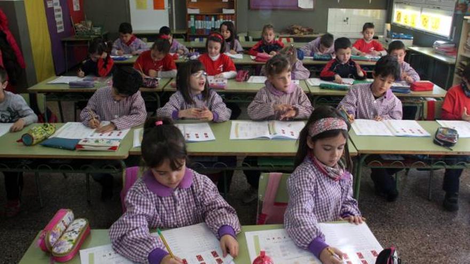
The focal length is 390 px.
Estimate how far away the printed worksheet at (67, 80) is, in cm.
397.1
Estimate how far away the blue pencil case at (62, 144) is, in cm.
230.7
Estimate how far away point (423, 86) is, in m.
3.74
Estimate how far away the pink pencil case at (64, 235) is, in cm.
137.8
